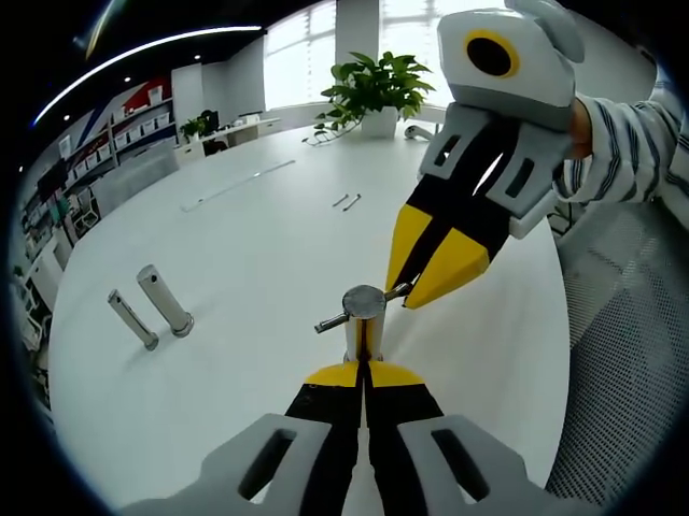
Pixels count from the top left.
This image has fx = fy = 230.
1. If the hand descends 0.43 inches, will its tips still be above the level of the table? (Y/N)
Y
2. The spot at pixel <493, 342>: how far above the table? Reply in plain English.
Relative to the table, the height of the spot at pixel <493, 342> is 0.0 inches.
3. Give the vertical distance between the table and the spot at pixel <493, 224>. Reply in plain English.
Relative to the table, the height of the spot at pixel <493, 224> is 3.8 inches.
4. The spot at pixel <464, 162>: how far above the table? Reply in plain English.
Relative to the table, the height of the spot at pixel <464, 162> is 4.5 inches.
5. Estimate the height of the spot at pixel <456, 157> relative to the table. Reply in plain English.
Relative to the table, the height of the spot at pixel <456, 157> is 4.6 inches.
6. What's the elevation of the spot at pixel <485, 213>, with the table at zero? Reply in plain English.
Measured up from the table, the spot at pixel <485, 213> is at 3.9 inches.
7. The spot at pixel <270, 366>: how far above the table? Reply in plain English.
Relative to the table, the height of the spot at pixel <270, 366> is 0.0 inches.
